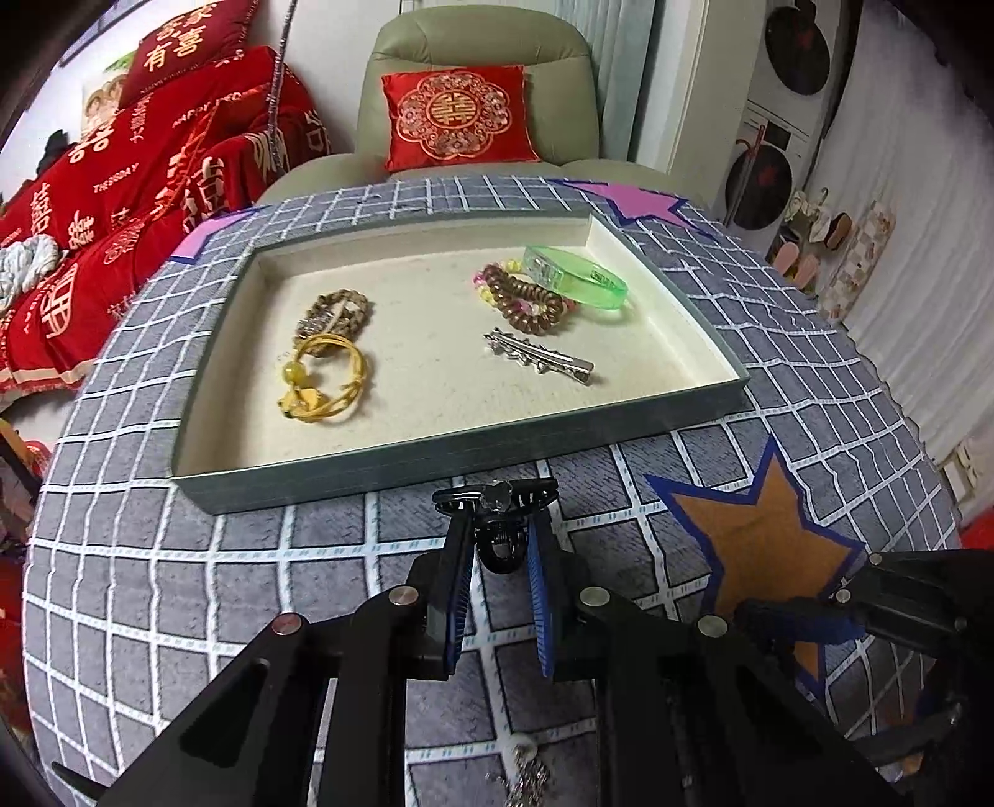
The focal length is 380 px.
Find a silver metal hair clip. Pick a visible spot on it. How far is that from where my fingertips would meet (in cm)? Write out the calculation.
Where the fingertips would meet: at (500, 524), depth ≈ 13.1 cm
Silver metal hair clip: at (538, 359), depth ≈ 21.0 cm
Forward = object depth − fingertip depth = 21.0 − 13.1 = 7.9 cm
Right of the fingertips ≈ 2.1 cm
Down from the fingertips ≈ -7.1 cm
Total distance = √(forward² + right² + down²) = √(7.9² + 2.1² + (-7.1)²) = 10.8 cm
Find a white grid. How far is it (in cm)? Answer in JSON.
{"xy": [186, 559], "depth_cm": 12.6}
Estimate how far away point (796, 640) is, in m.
0.102
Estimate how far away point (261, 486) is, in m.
0.134
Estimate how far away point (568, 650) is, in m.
0.067
